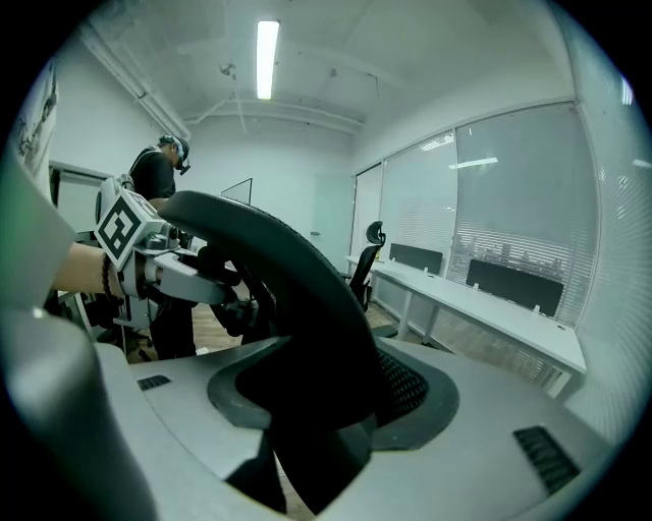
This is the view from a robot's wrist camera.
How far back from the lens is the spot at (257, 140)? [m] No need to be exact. 2.5 m
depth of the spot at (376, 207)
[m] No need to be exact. 2.5 m
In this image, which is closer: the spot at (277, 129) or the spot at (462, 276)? The spot at (462, 276)
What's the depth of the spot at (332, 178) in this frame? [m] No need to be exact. 3.1 m
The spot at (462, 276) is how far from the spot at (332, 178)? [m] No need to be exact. 3.0 m
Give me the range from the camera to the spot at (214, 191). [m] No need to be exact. 2.5 m
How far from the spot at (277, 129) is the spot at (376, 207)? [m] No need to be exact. 2.6 m
